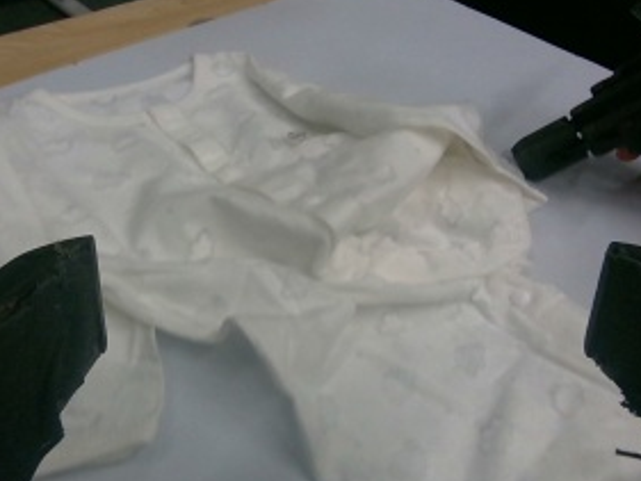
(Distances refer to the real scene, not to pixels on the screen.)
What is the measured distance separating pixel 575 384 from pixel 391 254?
0.347 ft

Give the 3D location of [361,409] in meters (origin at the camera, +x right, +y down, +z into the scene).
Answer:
(0.017, 0.070, 0.206)

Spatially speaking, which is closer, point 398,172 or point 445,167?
point 398,172

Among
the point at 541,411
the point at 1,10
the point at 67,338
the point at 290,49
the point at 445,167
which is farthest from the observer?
the point at 1,10

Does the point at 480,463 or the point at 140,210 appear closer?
the point at 480,463

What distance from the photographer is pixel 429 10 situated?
0.53 m

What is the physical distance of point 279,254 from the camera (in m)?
0.23

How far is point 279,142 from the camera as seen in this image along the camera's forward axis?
12.48 inches

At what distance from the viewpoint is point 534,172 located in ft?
1.11

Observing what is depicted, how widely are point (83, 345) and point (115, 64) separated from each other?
32.6 centimetres

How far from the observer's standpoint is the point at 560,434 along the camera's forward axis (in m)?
0.22

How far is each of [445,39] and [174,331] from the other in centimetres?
40.2

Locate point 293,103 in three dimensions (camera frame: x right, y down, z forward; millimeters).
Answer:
(-19, -95, 342)

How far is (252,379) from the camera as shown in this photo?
20.6cm

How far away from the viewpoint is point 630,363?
80 mm

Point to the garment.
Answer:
[272, 194]

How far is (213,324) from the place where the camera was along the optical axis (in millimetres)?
212

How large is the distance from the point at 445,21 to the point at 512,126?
0.18 m
